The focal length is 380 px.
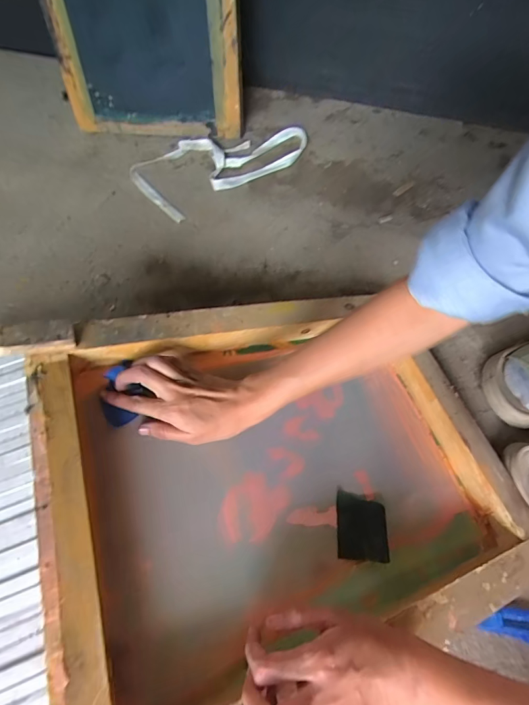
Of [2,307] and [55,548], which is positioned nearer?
[55,548]

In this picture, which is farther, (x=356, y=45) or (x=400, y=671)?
(x=356, y=45)

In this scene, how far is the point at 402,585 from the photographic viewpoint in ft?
1.213

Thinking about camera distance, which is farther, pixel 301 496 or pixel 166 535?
pixel 301 496

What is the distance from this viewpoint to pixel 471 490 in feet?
1.479

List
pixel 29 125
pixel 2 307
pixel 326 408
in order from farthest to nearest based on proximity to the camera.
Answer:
pixel 29 125
pixel 2 307
pixel 326 408

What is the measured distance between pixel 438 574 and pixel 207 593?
9.31 inches

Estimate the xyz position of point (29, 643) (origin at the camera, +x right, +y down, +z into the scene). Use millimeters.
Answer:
(-179, 222, 287)

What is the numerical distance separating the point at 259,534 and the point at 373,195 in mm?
646

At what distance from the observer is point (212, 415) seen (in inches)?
14.70

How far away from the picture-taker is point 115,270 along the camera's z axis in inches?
25.74

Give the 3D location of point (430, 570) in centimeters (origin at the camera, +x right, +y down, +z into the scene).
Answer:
(17.0, 22.4, 38.7)

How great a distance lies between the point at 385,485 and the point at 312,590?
0.140 m

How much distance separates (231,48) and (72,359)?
70.4 centimetres

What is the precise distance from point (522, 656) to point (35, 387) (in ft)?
1.812

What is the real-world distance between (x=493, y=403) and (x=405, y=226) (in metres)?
0.357

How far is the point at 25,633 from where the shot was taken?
29.1cm

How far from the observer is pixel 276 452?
0.409 metres

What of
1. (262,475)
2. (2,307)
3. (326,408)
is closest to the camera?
(262,475)

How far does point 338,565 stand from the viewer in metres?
0.365

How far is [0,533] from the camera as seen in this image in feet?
1.076

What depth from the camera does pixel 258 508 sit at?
37.2 centimetres

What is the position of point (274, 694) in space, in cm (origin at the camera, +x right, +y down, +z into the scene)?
(0.7, 23.8, 26.2)
